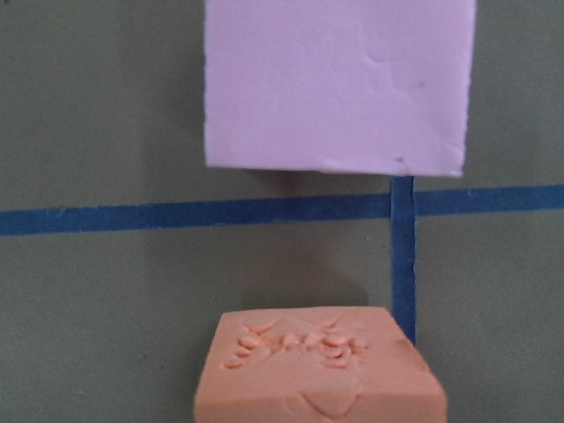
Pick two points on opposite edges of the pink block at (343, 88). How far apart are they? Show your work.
Actual span ≈ 6.1 cm
Edges: (206, 88), (468, 88)
Apparent span = 468 − 206 = 262 px
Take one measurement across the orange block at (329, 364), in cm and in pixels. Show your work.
Actual span ≈ 6.0 cm
Edges: (205, 364), (426, 364)
Apparent span = 426 − 205 = 221 px
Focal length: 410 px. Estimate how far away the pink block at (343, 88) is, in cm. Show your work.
Depth = focal length × actual span / apparent span = 410 × 6.1 / 262 = 9.5 cm
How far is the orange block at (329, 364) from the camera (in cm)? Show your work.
Depth = focal length × actual span / apparent span = 410 × 6.0 / 221 = 11.1 cm
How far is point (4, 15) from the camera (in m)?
0.147
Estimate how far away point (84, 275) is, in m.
0.161
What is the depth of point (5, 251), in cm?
15.9
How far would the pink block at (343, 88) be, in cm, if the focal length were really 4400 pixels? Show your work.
Depth = focal length × actual span / apparent span = 4400 × 6.1 / 262 = 102.4 cm
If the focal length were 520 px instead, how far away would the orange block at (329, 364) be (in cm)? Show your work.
Depth = focal length × actual span / apparent span = 520 × 6.0 / 221 = 14.1 cm
